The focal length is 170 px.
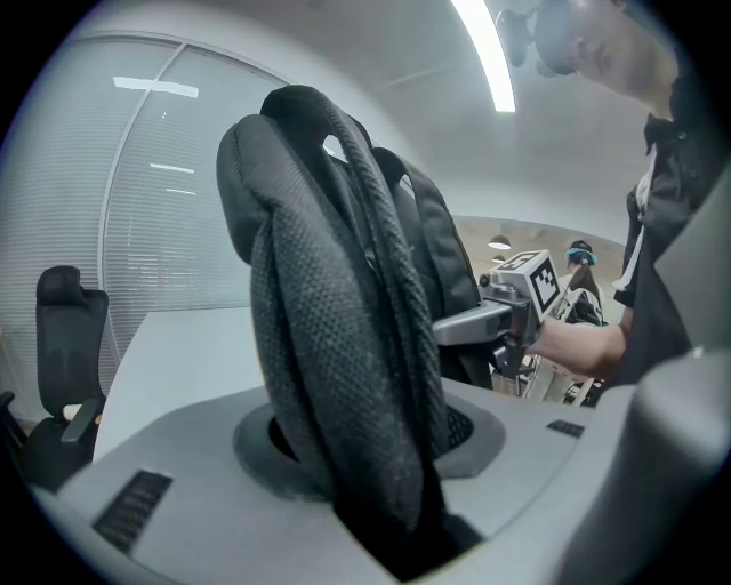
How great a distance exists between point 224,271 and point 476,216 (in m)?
3.11

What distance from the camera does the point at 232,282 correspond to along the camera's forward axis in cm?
90.9

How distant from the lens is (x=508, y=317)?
0.527 ft

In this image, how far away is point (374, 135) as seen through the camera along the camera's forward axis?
1428 mm

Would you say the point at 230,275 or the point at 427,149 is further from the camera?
the point at 427,149

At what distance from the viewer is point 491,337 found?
0.523 feet

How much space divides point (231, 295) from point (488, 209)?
3.25 m

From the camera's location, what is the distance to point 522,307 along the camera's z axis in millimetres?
154

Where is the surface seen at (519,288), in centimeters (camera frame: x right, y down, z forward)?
(17.8, -0.4, 16.4)

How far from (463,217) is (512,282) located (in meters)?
2.89

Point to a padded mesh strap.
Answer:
(344,378)

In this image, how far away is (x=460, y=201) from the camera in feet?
7.86

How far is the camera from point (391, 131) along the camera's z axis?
159.1cm

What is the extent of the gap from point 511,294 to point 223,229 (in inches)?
48.98

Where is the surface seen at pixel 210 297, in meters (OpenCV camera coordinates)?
(-0.934, 0.033, 0.820)

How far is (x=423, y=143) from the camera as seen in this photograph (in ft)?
7.04
